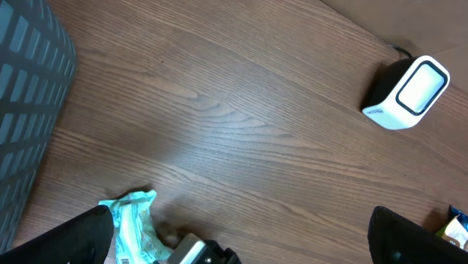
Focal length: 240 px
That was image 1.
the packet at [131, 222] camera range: 33.9cm
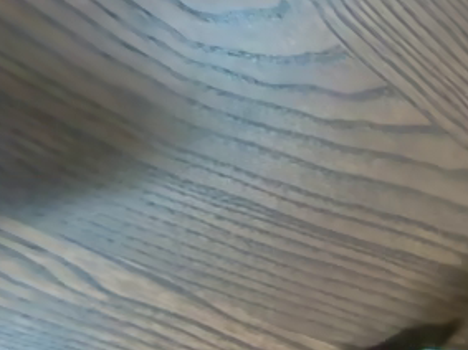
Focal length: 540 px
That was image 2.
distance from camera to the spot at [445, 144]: 25.4cm
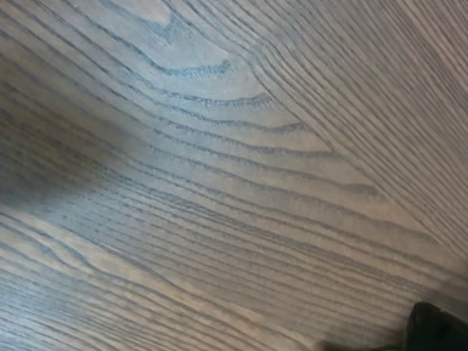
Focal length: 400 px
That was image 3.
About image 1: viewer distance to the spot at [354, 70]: 48.2cm
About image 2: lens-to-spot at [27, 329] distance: 21.5cm
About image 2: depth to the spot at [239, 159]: 22.1cm
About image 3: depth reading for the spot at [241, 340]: 28.1cm
